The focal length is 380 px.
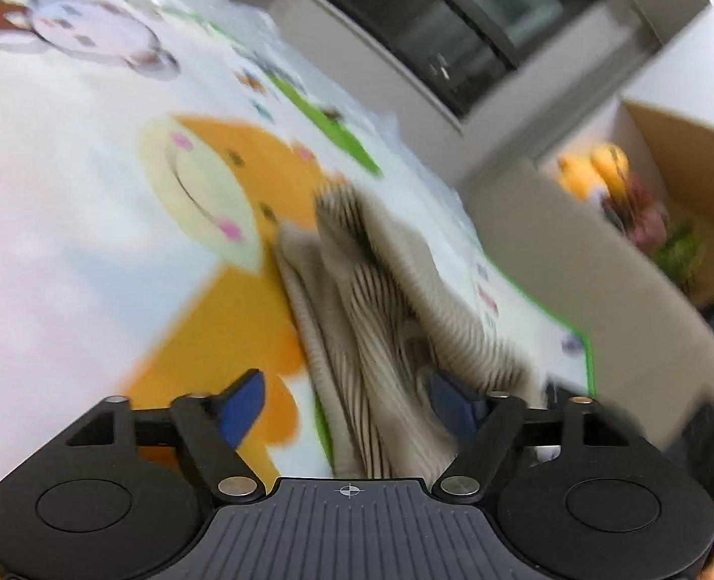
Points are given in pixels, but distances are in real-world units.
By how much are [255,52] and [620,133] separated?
141.4 cm

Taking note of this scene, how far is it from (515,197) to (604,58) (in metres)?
1.557

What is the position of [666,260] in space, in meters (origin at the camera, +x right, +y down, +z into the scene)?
(0.961, -0.085, 0.866)

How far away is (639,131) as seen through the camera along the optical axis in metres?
1.136

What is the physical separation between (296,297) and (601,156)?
1.414 m

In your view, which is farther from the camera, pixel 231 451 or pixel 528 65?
pixel 528 65

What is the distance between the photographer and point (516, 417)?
0.275 feet

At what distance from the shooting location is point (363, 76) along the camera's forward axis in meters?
1.918

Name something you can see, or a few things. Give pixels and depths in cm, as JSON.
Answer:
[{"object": "mat", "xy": [70, 205], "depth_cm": 13.9}]

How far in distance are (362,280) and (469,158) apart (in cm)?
218.2

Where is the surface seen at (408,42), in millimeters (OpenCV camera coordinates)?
(317, -1468, 1868)

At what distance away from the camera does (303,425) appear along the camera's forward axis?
0.172m

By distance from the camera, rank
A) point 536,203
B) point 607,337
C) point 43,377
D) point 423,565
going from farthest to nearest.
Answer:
1. point 536,203
2. point 607,337
3. point 43,377
4. point 423,565

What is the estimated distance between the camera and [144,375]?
0.420 feet

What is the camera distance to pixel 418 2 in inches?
67.95

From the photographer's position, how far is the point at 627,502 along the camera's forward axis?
4.5cm

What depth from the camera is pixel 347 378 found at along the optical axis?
177 mm

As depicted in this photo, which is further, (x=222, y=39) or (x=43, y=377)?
(x=222, y=39)
